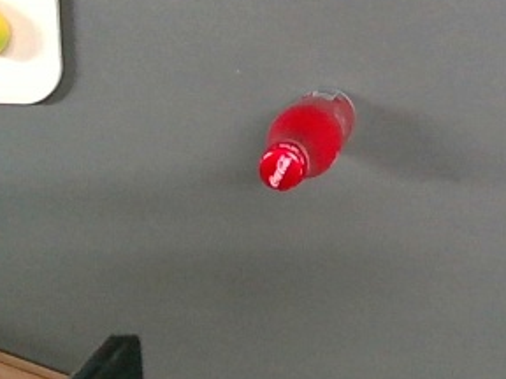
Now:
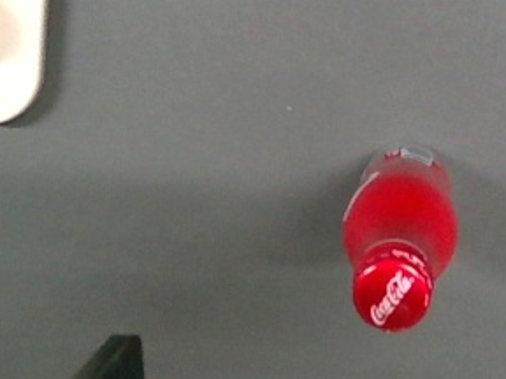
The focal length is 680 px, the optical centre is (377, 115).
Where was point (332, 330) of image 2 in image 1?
[286, 226]
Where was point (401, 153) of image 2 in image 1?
[312, 93]
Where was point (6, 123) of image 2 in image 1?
[40, 102]
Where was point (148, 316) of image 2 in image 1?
[153, 226]
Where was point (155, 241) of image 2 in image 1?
[155, 175]
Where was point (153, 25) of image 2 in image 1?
[136, 22]
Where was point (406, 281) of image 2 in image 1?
[287, 163]
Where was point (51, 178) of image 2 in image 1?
[77, 137]
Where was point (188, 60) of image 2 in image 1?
[163, 45]
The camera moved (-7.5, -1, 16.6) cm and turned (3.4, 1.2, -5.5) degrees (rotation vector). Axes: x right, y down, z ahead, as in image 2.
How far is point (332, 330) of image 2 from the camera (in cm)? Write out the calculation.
In image 1: (286, 226)
Lens distortion: small
With the camera's turn undone = (286, 226) rotated by (-3.4, -1.2, 5.5) degrees = (258, 258)
Shift in x = 258 − 332 = -74 px
Pixels from centre = 258 − 377 = -119 px
Depth = (focal length × move right − pixels from centre × move ahead) / shift = (680 × (-7.5) − (-119) × 16.6) / (-74) = (-5100 − (-1975.4)) / (-74) = -3124.6 / (-74) = 42.2 cm
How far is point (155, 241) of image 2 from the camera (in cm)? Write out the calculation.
In image 1: (155, 175)
Lens distortion: small
With the camera's turn undone = (155, 175) rotated by (-3.4, -1.2, 5.5) degrees = (131, 194)
Shift in y = 194 − 241 = -47 px
Pixels from centre = 194 − 115 = 79 px
Depth = (focal length × move down − pixels from centre × move ahead) / shift = (680 × (-1) − 79 × 16.6) / (-47) = (-680 − 1311.4) / (-47) = -1991.4 / (-47) = 42.4 cm
